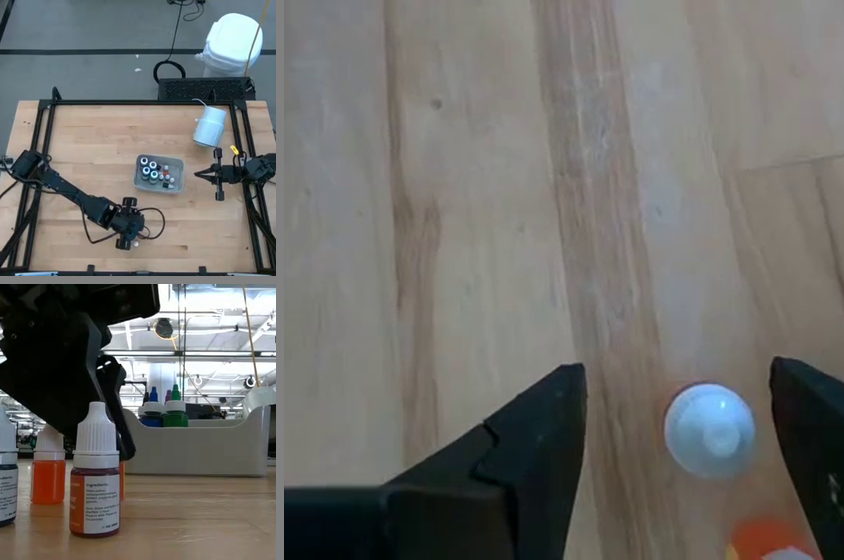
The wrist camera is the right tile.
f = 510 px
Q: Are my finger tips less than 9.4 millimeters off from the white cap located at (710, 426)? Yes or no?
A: no
